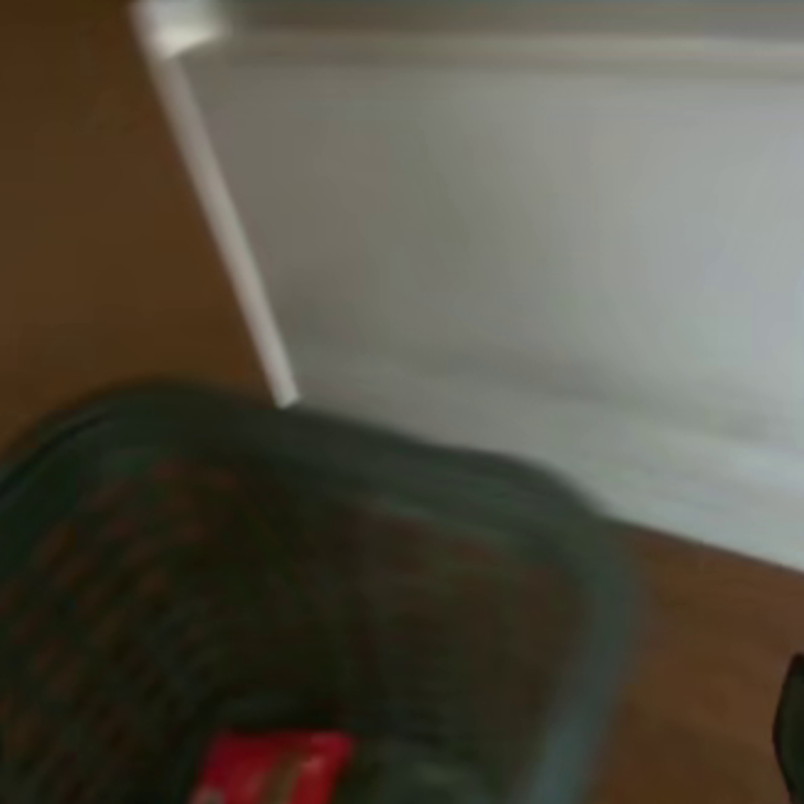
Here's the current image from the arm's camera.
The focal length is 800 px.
Lining my fingers up with the basket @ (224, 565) takes a sideways move of 0.107 m left.
Along the gripper's pointing direction, the basket lies ahead of the fingertips by 0.341 m.
